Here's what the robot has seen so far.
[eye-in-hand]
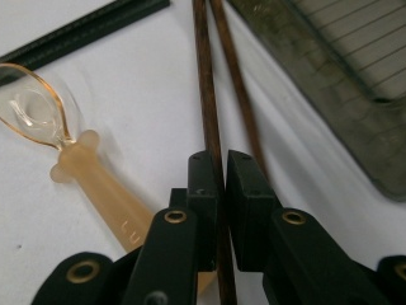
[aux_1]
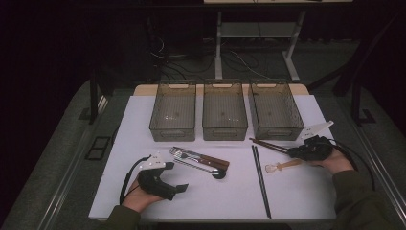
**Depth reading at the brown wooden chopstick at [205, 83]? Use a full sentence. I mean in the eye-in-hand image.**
Along the camera's viewing axis, the brown wooden chopstick at [205, 83] is 13.5 centimetres out.

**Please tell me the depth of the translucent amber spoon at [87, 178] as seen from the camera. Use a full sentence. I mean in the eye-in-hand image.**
Seen from the camera, the translucent amber spoon at [87, 178] lies at a depth of 11.1 centimetres.

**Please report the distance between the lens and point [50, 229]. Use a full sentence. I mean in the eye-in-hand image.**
The distance between the lens and point [50, 229] is 10.8 centimetres.

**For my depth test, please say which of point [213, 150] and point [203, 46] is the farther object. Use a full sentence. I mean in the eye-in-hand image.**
Of point [213, 150] and point [203, 46], the more distant from the viewpoint is point [203, 46].

